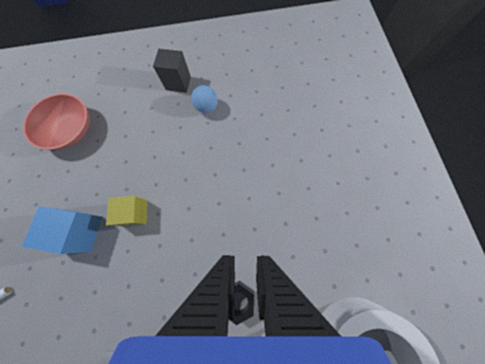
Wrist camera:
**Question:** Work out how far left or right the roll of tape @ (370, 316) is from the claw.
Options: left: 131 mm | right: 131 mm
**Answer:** right: 131 mm

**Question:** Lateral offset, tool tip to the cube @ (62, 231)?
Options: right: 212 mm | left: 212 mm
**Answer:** left: 212 mm

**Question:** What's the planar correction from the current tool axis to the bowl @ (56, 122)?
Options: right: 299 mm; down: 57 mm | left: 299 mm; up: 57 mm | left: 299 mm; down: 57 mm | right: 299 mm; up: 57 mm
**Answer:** left: 299 mm; up: 57 mm

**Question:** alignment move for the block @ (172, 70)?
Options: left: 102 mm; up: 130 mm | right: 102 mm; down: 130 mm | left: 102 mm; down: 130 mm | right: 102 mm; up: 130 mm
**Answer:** left: 102 mm; up: 130 mm

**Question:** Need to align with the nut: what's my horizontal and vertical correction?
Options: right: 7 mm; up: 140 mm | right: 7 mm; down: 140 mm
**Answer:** right: 7 mm; down: 140 mm

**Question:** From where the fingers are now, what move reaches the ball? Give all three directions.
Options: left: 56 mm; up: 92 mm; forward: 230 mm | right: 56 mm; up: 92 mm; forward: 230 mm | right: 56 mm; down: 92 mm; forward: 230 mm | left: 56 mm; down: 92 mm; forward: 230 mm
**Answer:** left: 56 mm; up: 92 mm; forward: 230 mm

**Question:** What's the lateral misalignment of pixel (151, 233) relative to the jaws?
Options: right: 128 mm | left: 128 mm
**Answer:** left: 128 mm

